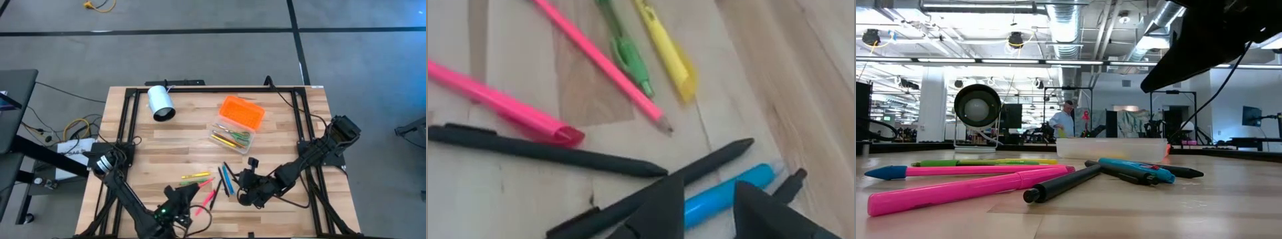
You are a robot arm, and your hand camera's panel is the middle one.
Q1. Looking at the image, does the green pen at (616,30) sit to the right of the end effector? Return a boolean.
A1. False

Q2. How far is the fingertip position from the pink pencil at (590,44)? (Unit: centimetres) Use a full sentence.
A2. The distance separating the pink pencil at (590,44) from the fingertips is 17.8 centimetres.

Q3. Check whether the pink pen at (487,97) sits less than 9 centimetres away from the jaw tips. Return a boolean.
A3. False

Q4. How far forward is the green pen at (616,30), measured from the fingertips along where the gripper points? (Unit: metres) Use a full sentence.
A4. The green pen at (616,30) lies ahead of the gripper tips, along the gripper axis, by 0.178 metres.

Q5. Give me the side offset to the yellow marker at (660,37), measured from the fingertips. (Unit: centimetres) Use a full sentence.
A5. The side-to-side move that centers the gripper on the yellow marker at (660,37) is 2.2 centimetres left.

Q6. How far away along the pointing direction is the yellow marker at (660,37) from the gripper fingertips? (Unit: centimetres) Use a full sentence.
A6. The approach depth from the fingertips to the yellow marker at (660,37) is about 17.4 centimetres.

